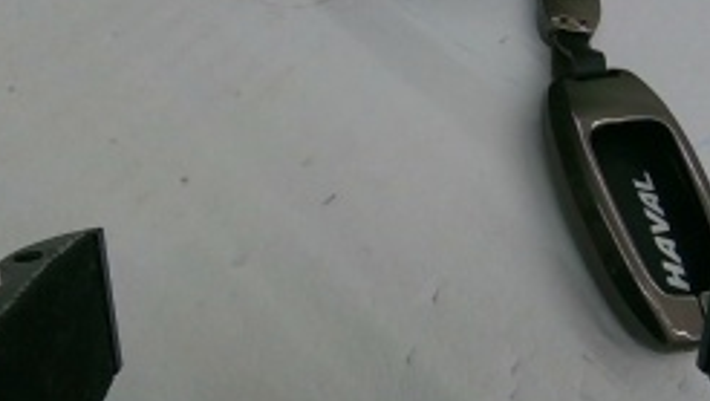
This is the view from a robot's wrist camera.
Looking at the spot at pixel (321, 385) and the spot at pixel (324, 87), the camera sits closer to the spot at pixel (321, 385).
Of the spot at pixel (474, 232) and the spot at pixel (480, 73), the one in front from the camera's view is the spot at pixel (474, 232).
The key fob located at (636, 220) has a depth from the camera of 17.5 centimetres.
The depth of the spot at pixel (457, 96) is 20.9 centimetres.
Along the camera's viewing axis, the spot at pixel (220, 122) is 19.9 centimetres out.
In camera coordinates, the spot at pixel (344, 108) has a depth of 20.4 centimetres.
